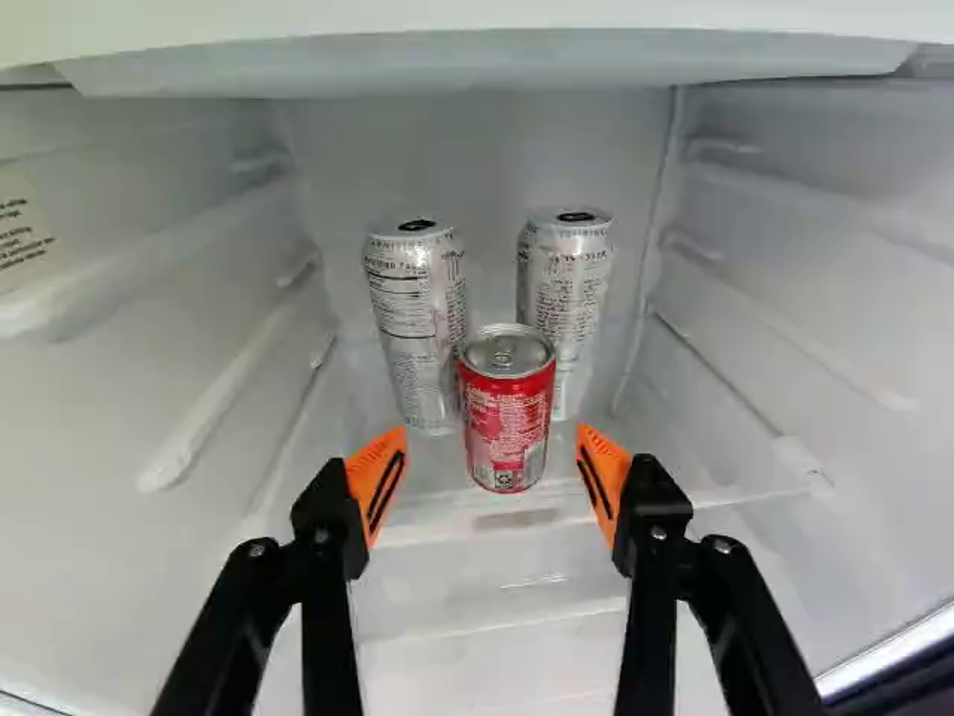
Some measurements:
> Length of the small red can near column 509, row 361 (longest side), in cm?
10.7 cm
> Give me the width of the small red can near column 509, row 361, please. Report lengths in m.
0.050 m
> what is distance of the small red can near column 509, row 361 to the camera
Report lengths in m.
0.196 m
